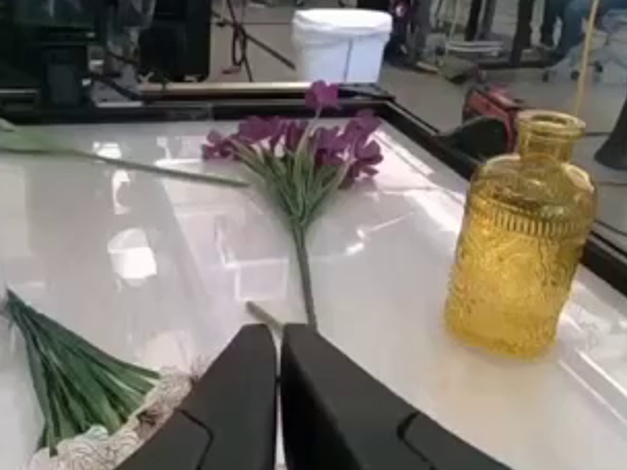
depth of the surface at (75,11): 51.2 centimeters
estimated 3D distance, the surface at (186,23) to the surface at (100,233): 21.7 centimeters
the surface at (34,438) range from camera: 29.0 centimeters
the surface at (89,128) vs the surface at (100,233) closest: the surface at (100,233)
